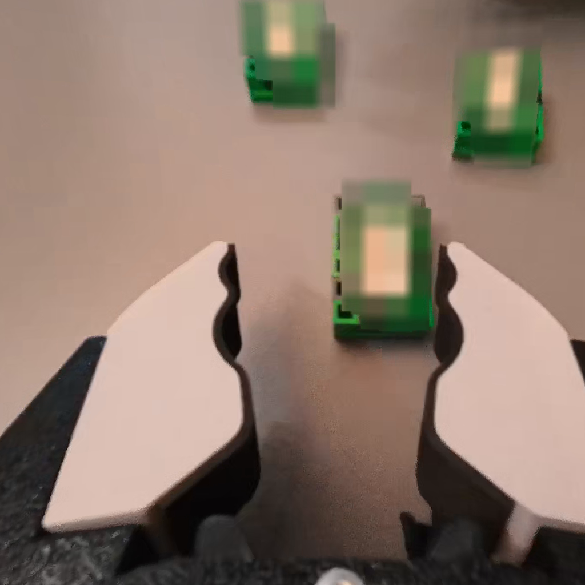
the spot at (x=528, y=393) distance to camera: 7.6 cm
depth at the spot at (x=114, y=291): 17.9 cm
Euclidean the spot at (x=341, y=465)–the spot at (x=528, y=393): 8.1 cm
lens-to-spot at (x=581, y=151) distance: 18.1 cm
closer one (the spot at (x=528, y=248), the spot at (x=56, y=117)): the spot at (x=528, y=248)
the spot at (x=487, y=184) range from camera: 17.9 cm
depth of the spot at (x=341, y=465): 14.4 cm
